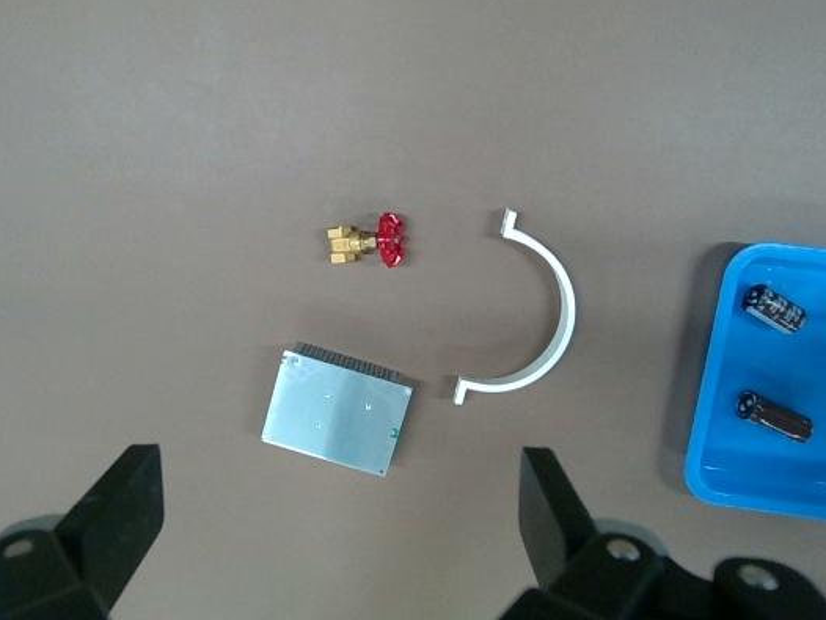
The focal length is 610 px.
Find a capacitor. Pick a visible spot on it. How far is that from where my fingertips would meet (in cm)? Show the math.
Where the fingertips would meet: pixel (340, 480), depth ≈ 16.4 cm
Capacitor: pixel (774, 416), depth ≈ 58.4 cm
Ahead = object depth - fingertip depth = 58.4 - 16.4 = 42.0 cm
Right of the fingertips ≈ 39.4 cm
Down from the fingertips ≈ 9.9 cm
Total distance = sqrt(ahead^2 + right^2 + down^2) = sqrt(42.0^2 + 39.4^2 + 9.9^2) = 58.4 cm
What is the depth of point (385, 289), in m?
0.614
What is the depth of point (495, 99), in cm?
58.3
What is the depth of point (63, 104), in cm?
60.6
